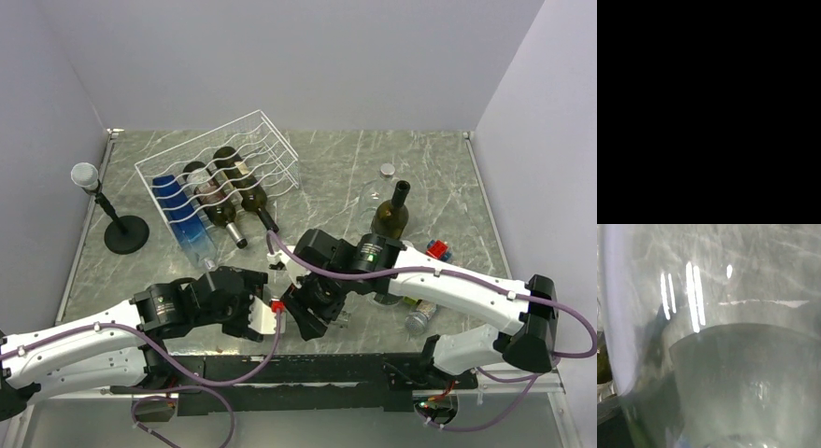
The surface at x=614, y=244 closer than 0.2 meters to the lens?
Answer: No
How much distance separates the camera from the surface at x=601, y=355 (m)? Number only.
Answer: 0.381
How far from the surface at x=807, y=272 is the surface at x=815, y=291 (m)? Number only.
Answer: 0.017
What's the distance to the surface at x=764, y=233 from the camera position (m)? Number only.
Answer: 0.245
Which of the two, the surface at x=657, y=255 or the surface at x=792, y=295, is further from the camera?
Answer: surface at x=657, y=255
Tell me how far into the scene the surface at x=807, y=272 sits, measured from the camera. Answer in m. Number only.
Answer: 0.228
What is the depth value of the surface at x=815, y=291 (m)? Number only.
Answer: 0.227
